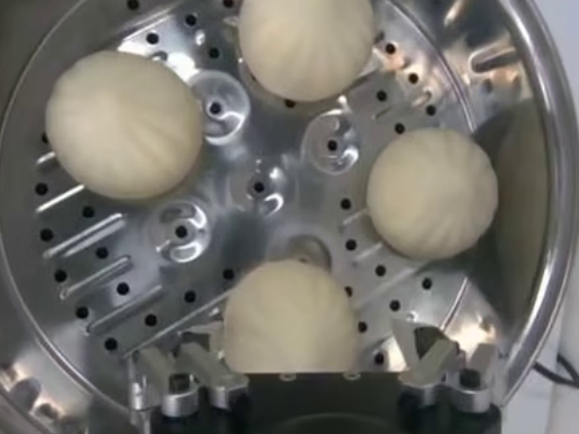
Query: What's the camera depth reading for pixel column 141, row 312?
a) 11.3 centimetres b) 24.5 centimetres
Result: b) 24.5 centimetres
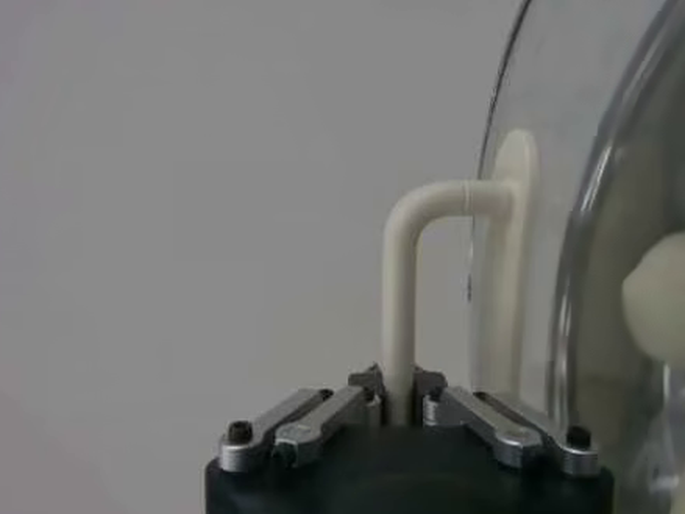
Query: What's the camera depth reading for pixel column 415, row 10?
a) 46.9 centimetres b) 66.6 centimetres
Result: a) 46.9 centimetres
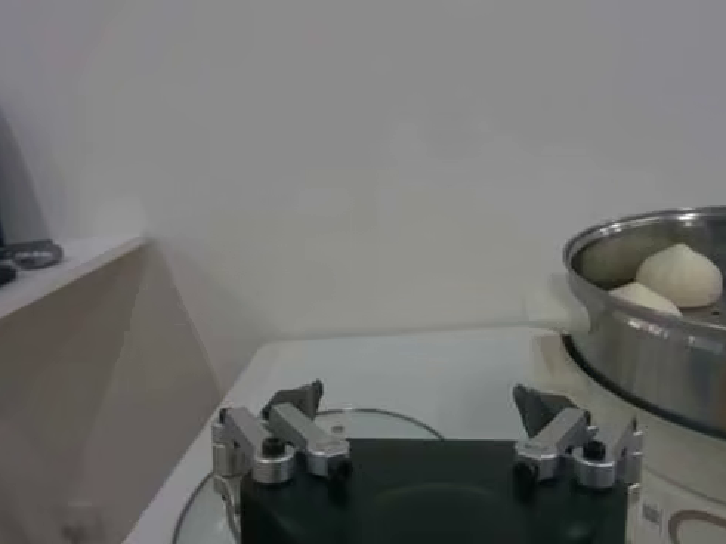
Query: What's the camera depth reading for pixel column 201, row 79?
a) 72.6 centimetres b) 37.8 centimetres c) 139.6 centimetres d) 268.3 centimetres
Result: a) 72.6 centimetres
